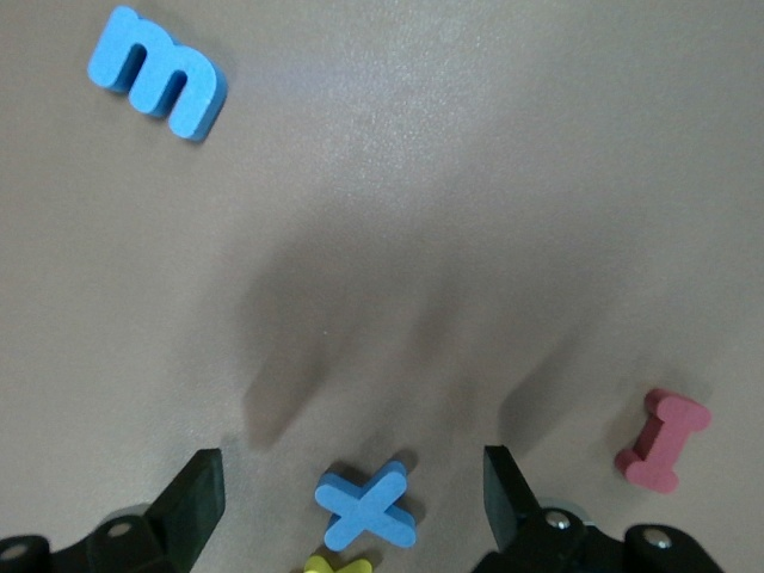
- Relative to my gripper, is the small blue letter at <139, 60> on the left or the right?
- Aligning the TCP with the small blue letter at <139, 60> requires a shift to the left.
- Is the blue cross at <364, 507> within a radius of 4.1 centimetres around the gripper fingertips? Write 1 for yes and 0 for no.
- 1
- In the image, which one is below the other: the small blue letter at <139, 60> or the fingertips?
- The fingertips appear below the small blue letter at <139, 60> in the image.
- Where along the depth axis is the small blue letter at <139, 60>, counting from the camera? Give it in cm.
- Seen from the camera, the small blue letter at <139, 60> lies at a depth of 13.8 centimetres.
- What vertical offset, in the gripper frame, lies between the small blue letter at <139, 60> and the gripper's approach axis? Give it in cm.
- The up/down offset of the small blue letter at <139, 60> from the tool axis, in the gripper's frame, is 13.1 centimetres up.
